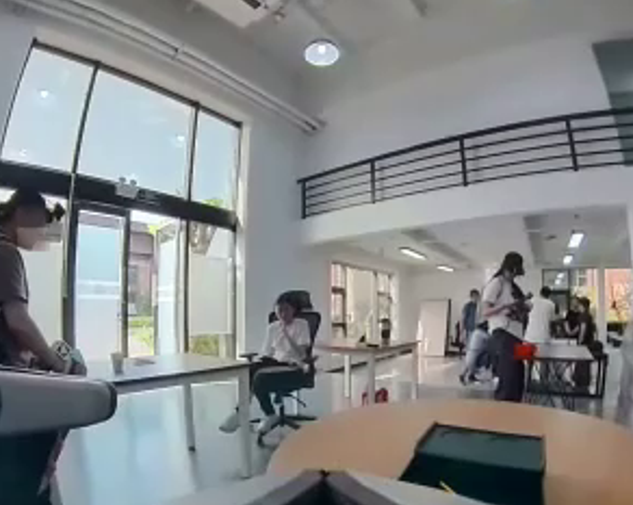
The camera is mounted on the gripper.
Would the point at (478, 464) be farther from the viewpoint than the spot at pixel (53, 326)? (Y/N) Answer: N
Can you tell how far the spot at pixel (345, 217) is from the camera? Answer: 5.51 m
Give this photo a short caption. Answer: Several people sit and stand around tables in a bright, high-ceilinged room.
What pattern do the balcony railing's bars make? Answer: Horizontal dark stripes
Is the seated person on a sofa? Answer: No, the person is sitting on an office chair with wheels.
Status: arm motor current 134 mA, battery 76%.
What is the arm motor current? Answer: The arm motor current is 134 mA.
